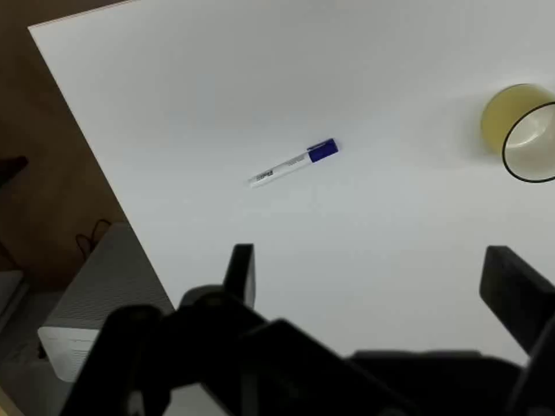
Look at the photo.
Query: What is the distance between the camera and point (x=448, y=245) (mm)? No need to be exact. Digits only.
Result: 648
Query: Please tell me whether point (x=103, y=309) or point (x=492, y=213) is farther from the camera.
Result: point (x=103, y=309)
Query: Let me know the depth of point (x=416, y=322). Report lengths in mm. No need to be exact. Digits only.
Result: 741
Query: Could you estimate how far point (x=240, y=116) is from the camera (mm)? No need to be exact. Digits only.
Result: 555
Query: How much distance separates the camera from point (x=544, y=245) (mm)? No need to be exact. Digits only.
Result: 637
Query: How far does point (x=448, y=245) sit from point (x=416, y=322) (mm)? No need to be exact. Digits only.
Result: 172
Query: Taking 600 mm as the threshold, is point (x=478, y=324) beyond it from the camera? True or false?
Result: True.
